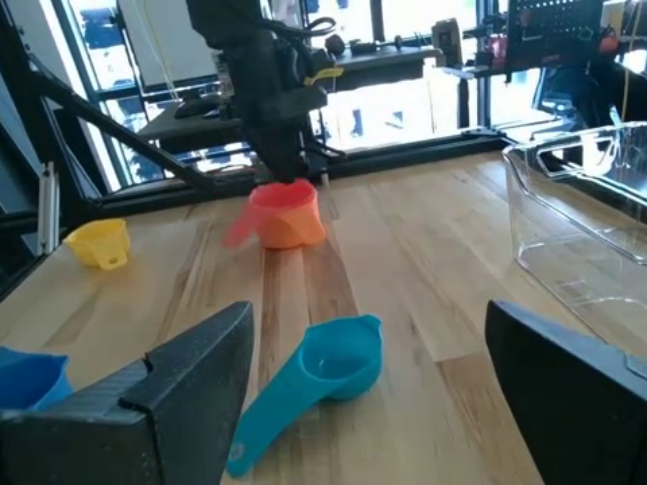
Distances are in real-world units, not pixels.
Now find how far the spot at <47, 402> is from the spot at <0, 399>. Tell me briefly.
It's about 5.7 centimeters.
Judging by depth only, is the spot at <208, 456> nearer to the viewer than the spot at <47, 402>? Yes or no?
Yes
What is the distance between the camera and the spot at <80, 101>? Tell me briefly.
66.5 centimeters from the camera.
Can you see whether the spot at <325, 147> or the spot at <406, 415> is farther from the camera? Tell me briefly.
The spot at <325, 147>, by depth.
Looking at this photo, what's the depth of the spot at <477, 419>? Tell me briefly.
I'd estimate 27.1 centimeters.
Could you check if the spot at <0, 399> is closer to the camera than 10 centimeters? Yes or no?
No
